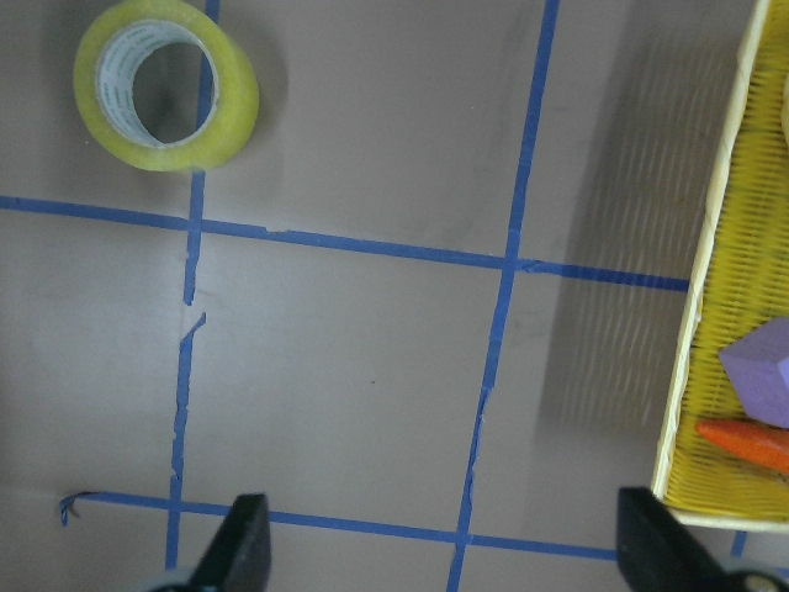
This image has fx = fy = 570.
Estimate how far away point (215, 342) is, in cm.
45.4
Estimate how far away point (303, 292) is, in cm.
44.7
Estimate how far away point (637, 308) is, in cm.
44.8
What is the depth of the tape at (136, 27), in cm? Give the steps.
True size ≈ 11.8 cm
Opposite edges: (74, 85), (257, 85)
Size in the image = 257 − 74 = 183 px
Distance from the camera = focal length × true size / size in the image = 570 × 11.8 / 183 = 36.8 cm
